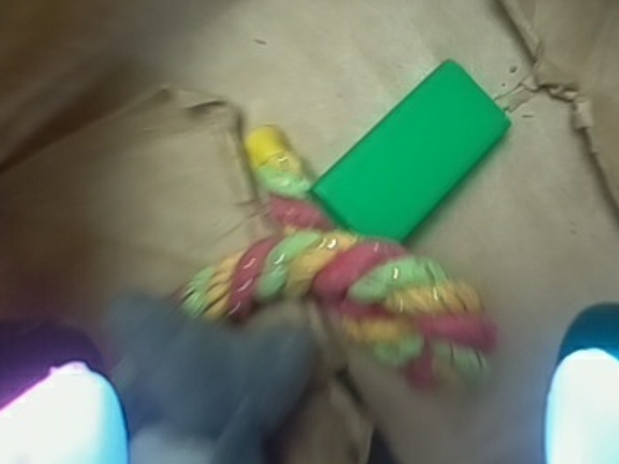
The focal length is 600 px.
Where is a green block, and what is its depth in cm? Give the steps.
Location: (392, 179)
Opposite edges: (379, 123), (446, 194)
Size in the image = sqrt((446 - 379)**2 + (194 - 123)**2) = 98 px
Actual size ~ 2.9 cm
Distance = focal length * actual size / size in the image = 600 * 2.9 / 98 = 17.8 cm
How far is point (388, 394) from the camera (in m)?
0.184
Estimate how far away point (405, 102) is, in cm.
18.0
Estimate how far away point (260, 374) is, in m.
0.146
